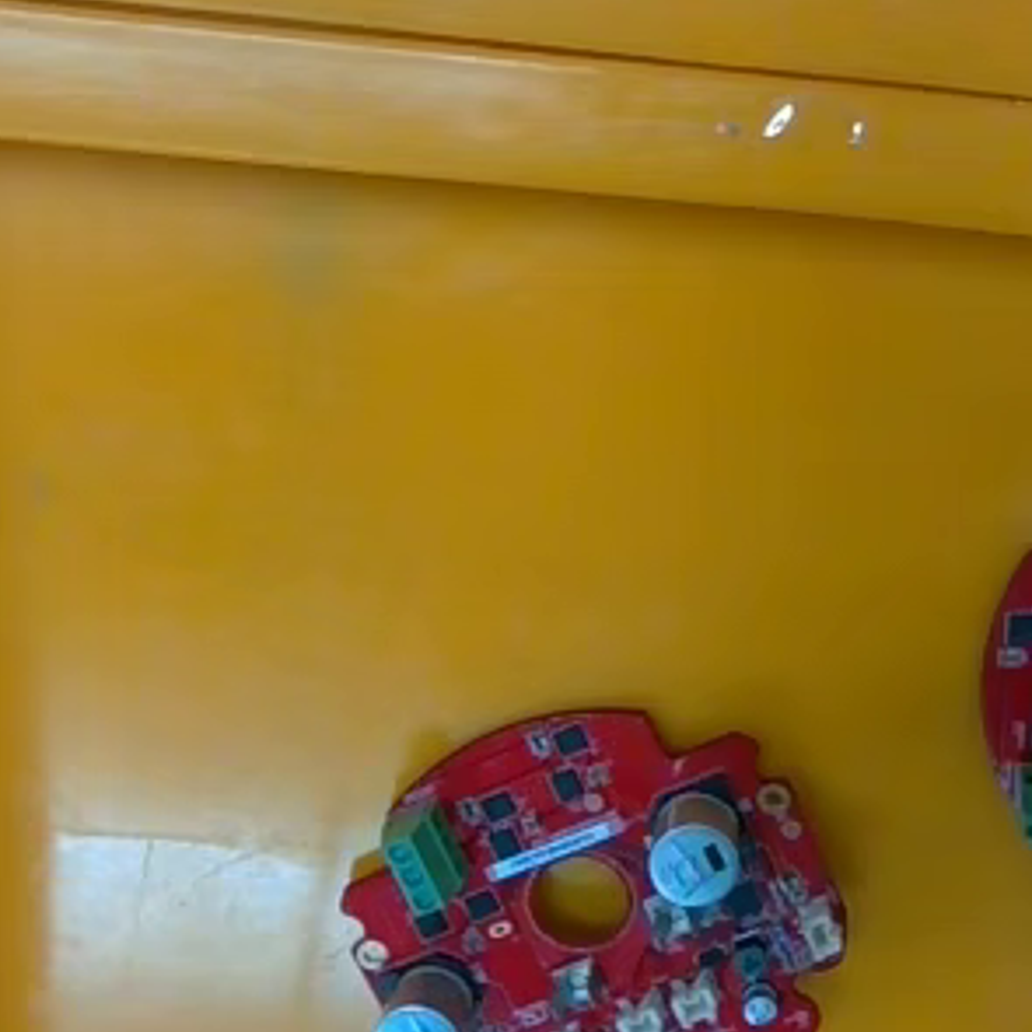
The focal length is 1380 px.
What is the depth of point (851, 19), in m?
0.153
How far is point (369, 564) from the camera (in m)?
0.242
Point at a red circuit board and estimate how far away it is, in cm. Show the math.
Location: (543, 1019)
Opposite edges: (474, 992), (806, 826)
Span in pixels = sqrt((806 - 474)^2 + (992 - 826)^2) = 371 px
True span ≈ 7.2 cm
Distance = focal length * true span / span in pixels = 1380 * 7.2 / 371 = 26.8 cm
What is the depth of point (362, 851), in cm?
26.3
